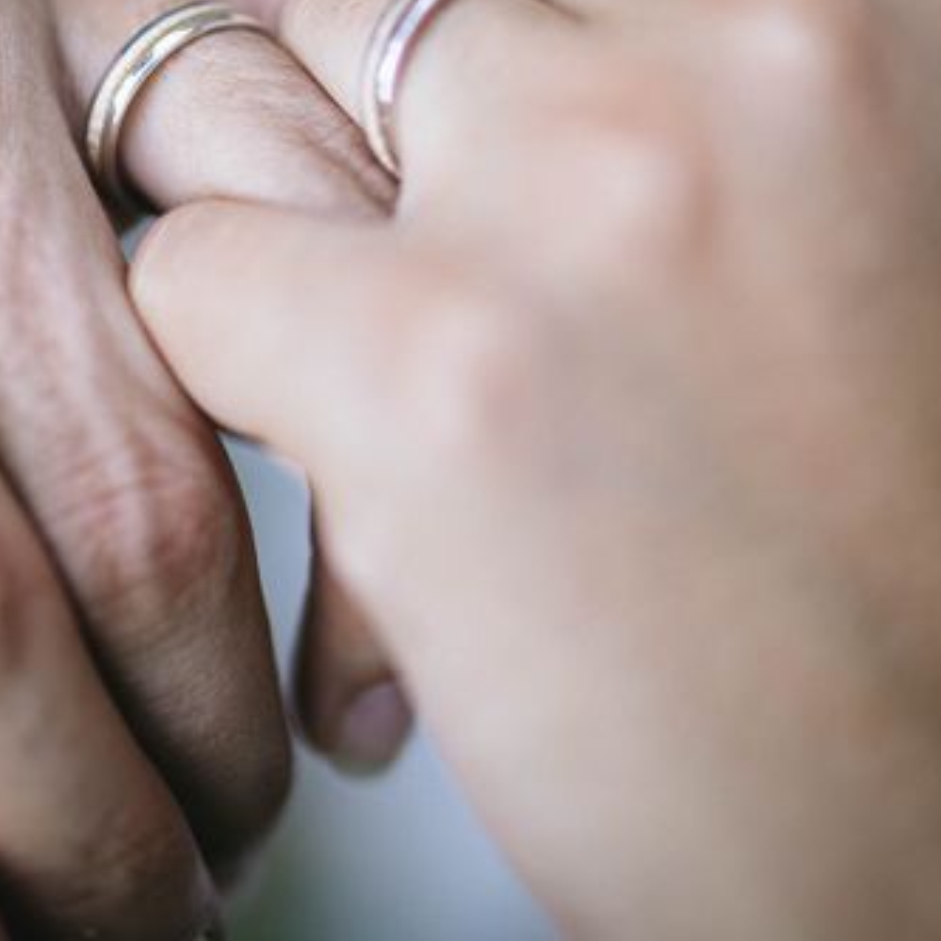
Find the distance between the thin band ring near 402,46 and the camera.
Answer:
Roughly 22 centimeters.
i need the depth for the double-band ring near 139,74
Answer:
About 23 centimeters.
